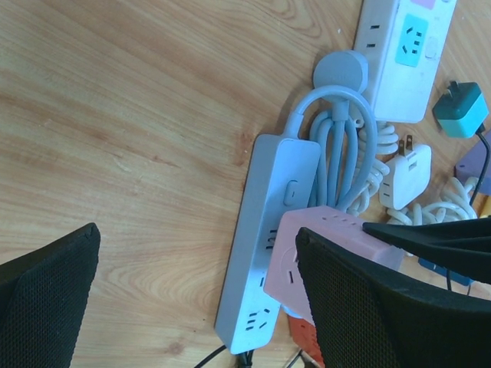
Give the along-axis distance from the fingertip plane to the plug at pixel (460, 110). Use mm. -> approximately 196 millimetres
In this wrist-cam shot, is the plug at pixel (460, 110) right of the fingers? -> yep
